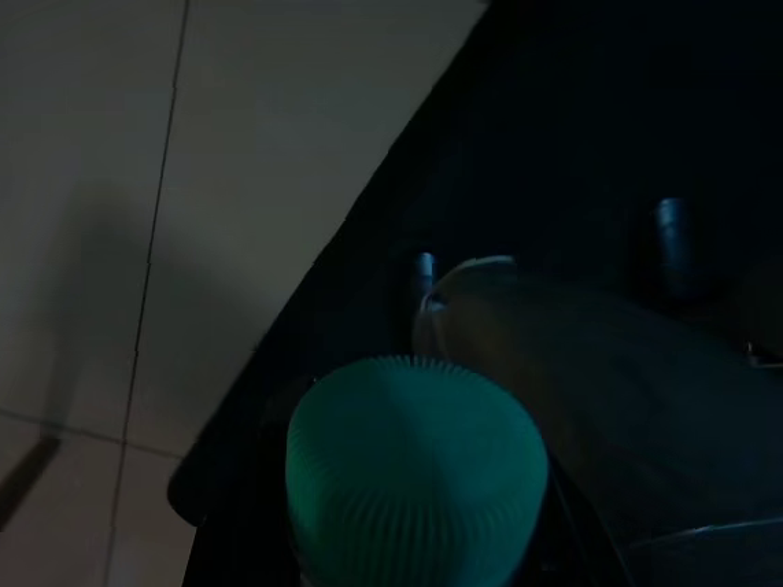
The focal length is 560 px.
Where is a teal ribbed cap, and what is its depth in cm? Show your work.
Location: (418, 465)
Edges: (287, 490), (543, 490)
Size in the image = 543 - 287 = 256 px
Real size: about 3.1 cm
Depth = focal length * real size / size in the image = 560 * 3.1 / 256 = 6.8 cm
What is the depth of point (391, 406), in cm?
7.0
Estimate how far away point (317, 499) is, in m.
0.06
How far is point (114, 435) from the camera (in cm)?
71.5
